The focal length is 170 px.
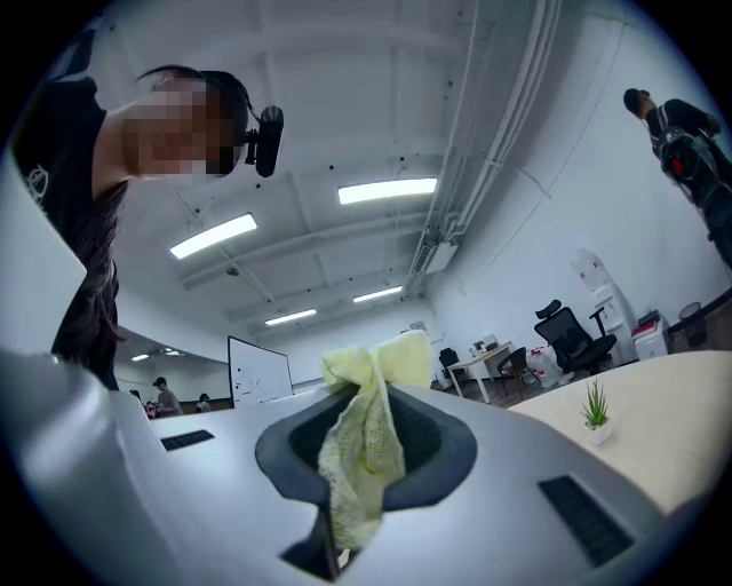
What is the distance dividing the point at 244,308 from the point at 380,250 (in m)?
3.887

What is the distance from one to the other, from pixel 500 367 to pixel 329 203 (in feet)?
12.663

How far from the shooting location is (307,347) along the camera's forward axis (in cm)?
482.1

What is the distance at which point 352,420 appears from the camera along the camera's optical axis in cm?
8.4

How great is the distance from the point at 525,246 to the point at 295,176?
3.550 metres

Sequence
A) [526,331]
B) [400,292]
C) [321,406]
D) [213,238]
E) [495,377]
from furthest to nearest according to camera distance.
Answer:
[400,292] → [495,377] → [526,331] → [213,238] → [321,406]

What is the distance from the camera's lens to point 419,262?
12.712 ft

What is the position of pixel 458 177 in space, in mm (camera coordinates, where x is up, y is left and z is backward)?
(1965, -1446, -2322)

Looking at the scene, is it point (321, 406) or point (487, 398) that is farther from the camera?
point (487, 398)

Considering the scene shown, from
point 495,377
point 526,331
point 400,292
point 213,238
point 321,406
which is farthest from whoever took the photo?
point 400,292

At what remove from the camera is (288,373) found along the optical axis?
240.0 cm

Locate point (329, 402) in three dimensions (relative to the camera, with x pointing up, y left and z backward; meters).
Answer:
(-0.051, 0.019, -0.076)

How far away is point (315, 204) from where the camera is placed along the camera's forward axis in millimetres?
2578

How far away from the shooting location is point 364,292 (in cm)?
455.1

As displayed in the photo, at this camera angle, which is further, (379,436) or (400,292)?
(400,292)

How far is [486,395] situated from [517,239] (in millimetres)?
2654

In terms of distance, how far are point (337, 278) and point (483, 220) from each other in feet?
11.237

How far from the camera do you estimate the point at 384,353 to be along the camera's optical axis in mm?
110

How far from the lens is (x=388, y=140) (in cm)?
198.1

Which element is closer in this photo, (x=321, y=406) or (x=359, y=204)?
(x=321, y=406)

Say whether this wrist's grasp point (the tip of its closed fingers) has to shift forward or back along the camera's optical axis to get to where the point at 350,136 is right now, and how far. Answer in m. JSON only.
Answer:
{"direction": "forward", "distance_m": 1.731}

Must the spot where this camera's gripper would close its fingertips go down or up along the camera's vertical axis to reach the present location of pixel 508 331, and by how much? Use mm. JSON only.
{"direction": "down", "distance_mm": 568}

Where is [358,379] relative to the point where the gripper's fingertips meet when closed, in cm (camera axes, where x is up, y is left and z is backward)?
(0.7, -0.1, 1.3)

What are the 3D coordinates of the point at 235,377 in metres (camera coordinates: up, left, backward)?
(-0.733, 1.247, -1.286)

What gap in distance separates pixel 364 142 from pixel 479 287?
3.350m

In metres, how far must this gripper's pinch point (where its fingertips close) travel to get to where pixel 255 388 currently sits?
2.064

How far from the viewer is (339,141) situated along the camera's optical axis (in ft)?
6.084
